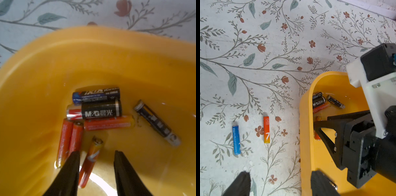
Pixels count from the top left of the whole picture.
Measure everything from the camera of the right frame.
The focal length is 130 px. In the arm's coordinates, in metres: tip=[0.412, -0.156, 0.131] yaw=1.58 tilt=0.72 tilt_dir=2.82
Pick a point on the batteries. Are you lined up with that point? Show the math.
Batteries: pixel (318, 101)
Spot straight below the gripper: (264, 153)
Gap right in the picture: about 0.103 m
Gap up in the picture: about 0.090 m
Picture right, in the arm's axes = (cos(yaw), sin(yaw)) = (cos(1.58), sin(1.58)) = (-0.009, 1.000)
Picture up, in the arm's axes = (-sin(yaw), cos(yaw)) = (-1.000, -0.009)
Move = gap right * picture right + gap up * picture up = 0.103 * (-0.009, 1.000) + 0.090 * (-1.000, -0.009) = (-0.091, 0.102) m
Goal = tip + move = (0.412, -0.156) + (-0.091, 0.102) = (0.321, -0.054) m
Distance to move = sqrt((-0.091)^2 + 0.102^2) = 0.137 m
Lined up (within 0.02 m)? 0.137 >= 0.02, so no
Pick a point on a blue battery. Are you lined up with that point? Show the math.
Blue battery: pixel (236, 140)
Spot straight below the gripper: (264, 153)
Gap right in the picture: about -0.045 m
Gap up in the picture: about 0.021 m
Picture right, in the arm's axes = (cos(yaw), sin(yaw)) = (cos(1.58), sin(1.58)) = (-0.009, 1.000)
Picture up, in the arm's axes = (-sin(yaw), cos(yaw)) = (-1.000, -0.009)
Move = gap right * picture right + gap up * picture up = -0.045 * (-0.009, 1.000) + 0.021 * (-1.000, -0.009) = (-0.021, -0.045) m
Goal = tip + move = (0.412, -0.156) + (-0.021, -0.045) = (0.391, -0.201) m
Distance to move = sqrt((-0.021)^2 + (-0.045)^2) = 0.050 m
Lined up (within 0.02 m)? 0.050 >= 0.02, so no
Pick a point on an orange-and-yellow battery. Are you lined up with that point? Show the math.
Orange-and-yellow battery: pixel (266, 130)
Spot straight below the gripper: (264, 153)
Gap right in the picture: about 0.002 m
Gap up in the picture: about 0.037 m
Picture right, in the arm's axes = (cos(yaw), sin(yaw)) = (cos(1.58), sin(1.58)) = (-0.009, 1.000)
Picture up, in the arm's axes = (-sin(yaw), cos(yaw)) = (-1.000, -0.009)
Move = gap right * picture right + gap up * picture up = 0.002 * (-0.009, 1.000) + 0.037 * (-1.000, -0.009) = (-0.037, 0.002) m
Goal = tip + move = (0.412, -0.156) + (-0.037, 0.002) = (0.375, -0.154) m
Distance to move = sqrt((-0.037)^2 + 0.002^2) = 0.037 m
Lined up (within 0.02 m)? 0.037 >= 0.02, so no
